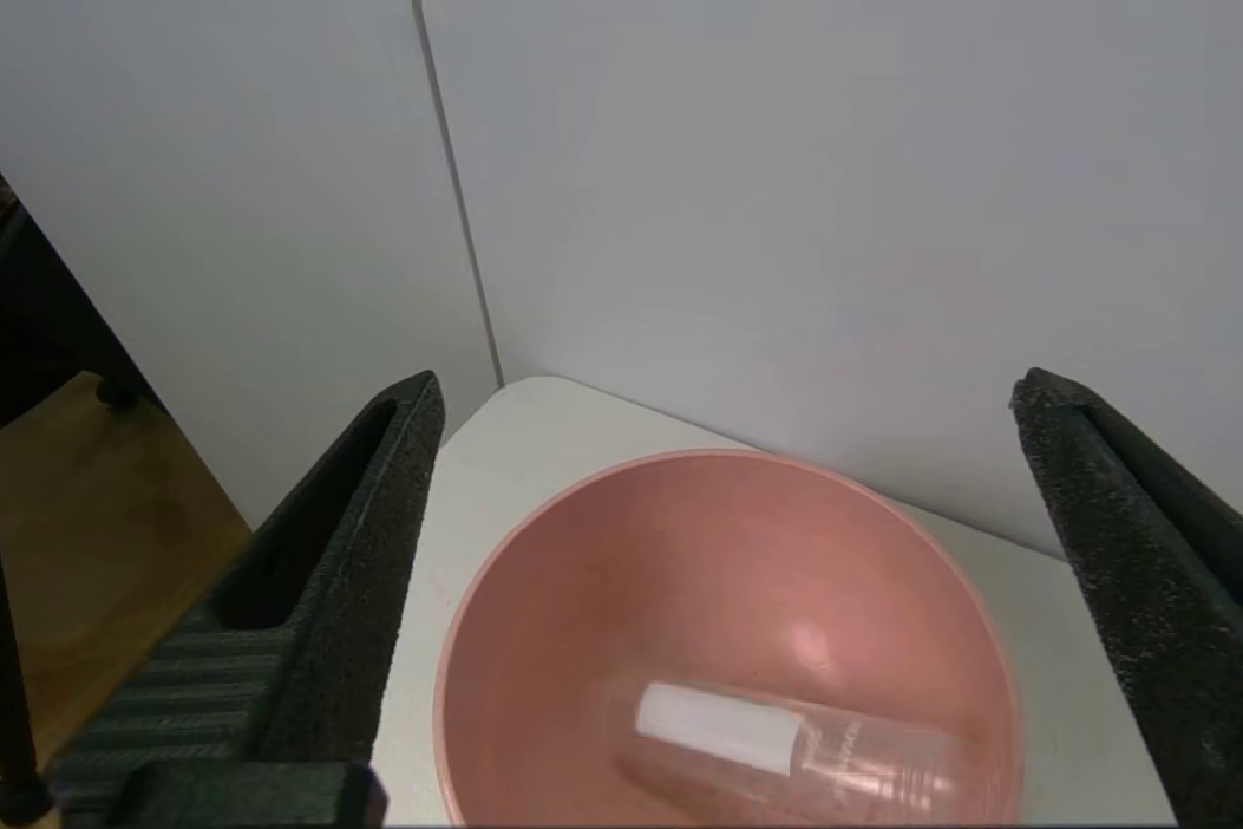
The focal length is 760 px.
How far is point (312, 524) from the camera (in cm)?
8.7
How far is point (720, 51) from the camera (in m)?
0.24
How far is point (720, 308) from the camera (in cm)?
30.9
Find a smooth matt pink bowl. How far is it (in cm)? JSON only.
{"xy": [720, 568], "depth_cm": 27.1}
